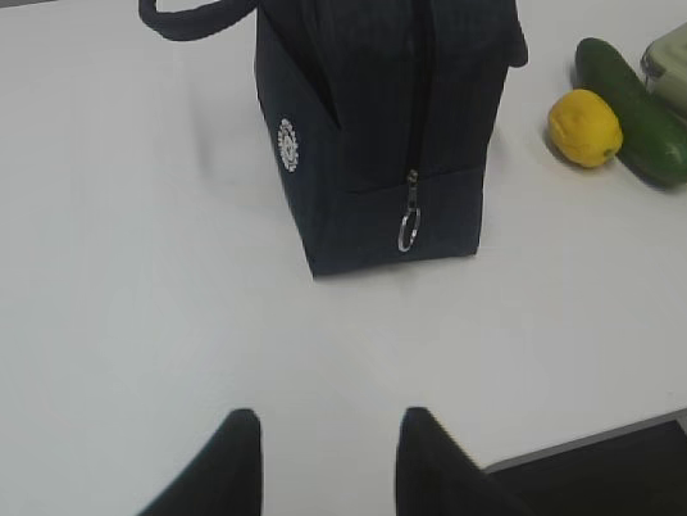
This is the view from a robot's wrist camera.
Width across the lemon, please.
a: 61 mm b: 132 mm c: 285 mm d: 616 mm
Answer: a: 61 mm
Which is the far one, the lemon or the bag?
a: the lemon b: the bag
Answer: a: the lemon
